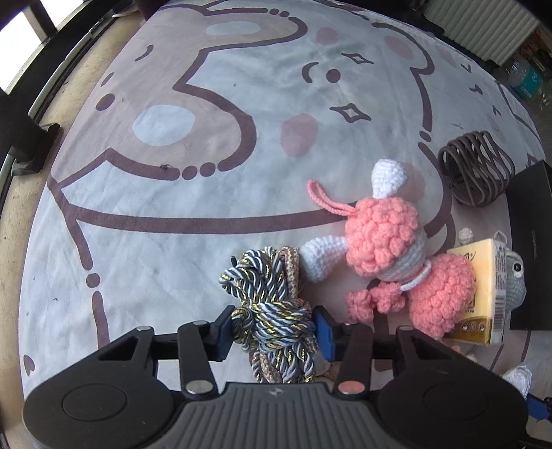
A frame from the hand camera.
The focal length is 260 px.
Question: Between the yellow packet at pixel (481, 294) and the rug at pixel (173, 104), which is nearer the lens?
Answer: The yellow packet

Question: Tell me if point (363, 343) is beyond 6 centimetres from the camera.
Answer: Yes

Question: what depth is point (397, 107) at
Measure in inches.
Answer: 8.4 inches

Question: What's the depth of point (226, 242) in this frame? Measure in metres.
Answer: 0.178 metres

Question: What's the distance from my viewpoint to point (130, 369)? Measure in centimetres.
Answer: 6.2 centimetres

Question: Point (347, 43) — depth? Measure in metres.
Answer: 0.228 metres

